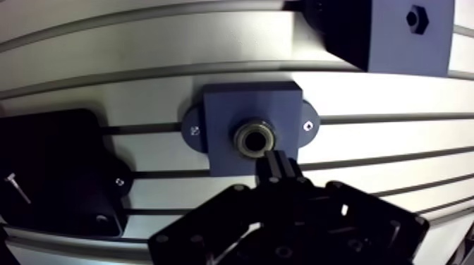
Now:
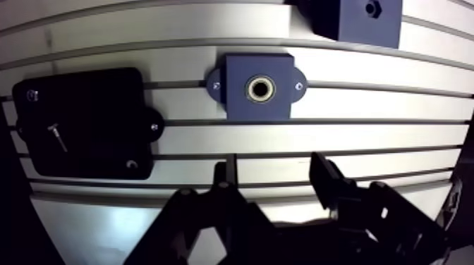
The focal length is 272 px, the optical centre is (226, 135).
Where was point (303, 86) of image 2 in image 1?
[314, 125]
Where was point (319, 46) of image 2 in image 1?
[334, 69]
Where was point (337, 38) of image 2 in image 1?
[366, 69]
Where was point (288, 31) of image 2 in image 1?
[291, 49]
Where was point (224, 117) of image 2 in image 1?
[208, 168]
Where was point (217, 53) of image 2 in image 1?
[194, 86]
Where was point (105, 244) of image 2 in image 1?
out of view
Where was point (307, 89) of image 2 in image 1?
[320, 126]
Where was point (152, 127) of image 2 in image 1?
[116, 182]
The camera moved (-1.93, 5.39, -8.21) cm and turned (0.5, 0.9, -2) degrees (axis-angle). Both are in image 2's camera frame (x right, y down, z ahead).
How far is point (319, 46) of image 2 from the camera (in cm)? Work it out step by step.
Match in image 1: (334, 69)
Lens distortion: too large to triangulate
Depth by eye ≈ 30.3 cm
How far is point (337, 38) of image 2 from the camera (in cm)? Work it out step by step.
Match in image 1: (366, 69)
Lens distortion: too large to triangulate
Depth by eye ≈ 22.8 cm
